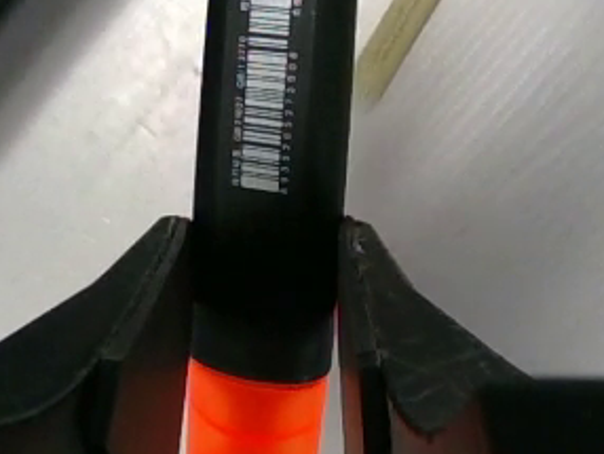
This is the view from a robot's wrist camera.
Operator: Tell me the distance from the viewpoint to pixel (87, 32).
Robot: Approximately 25.3 cm
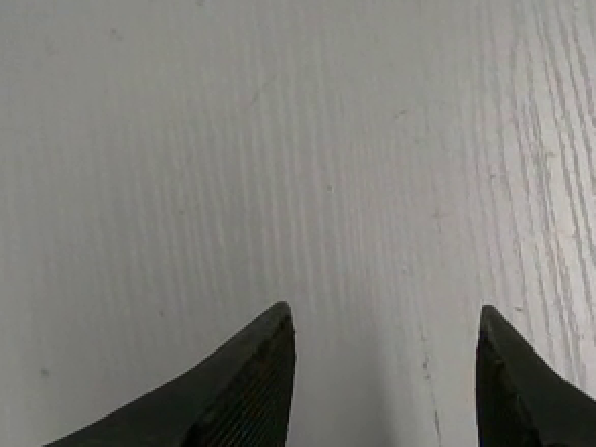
Operator: Tell me the distance from the viewpoint to pixel (216, 248).
Robot: Approximately 24.8 cm
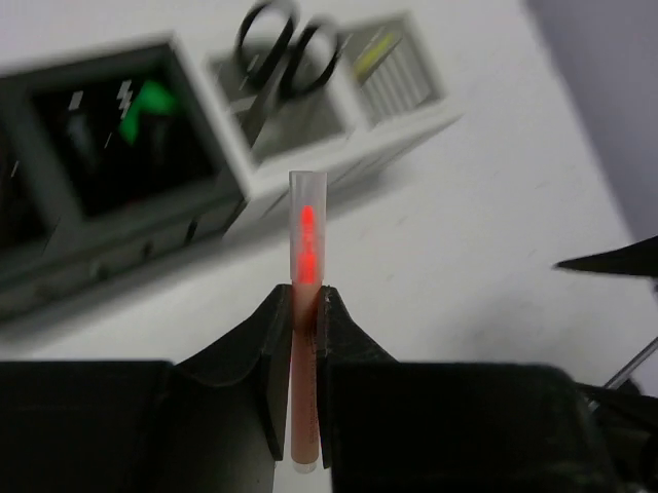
Operator: Tell me the distance from the viewpoint to pixel (350, 237).
Robot: Approximately 40.7 cm
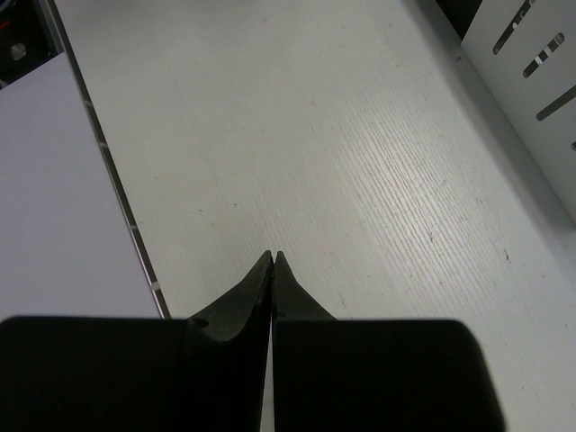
Operator: Tell me the distance from the viewpoint to pixel (386, 143).
Robot: Approximately 31.5 cm
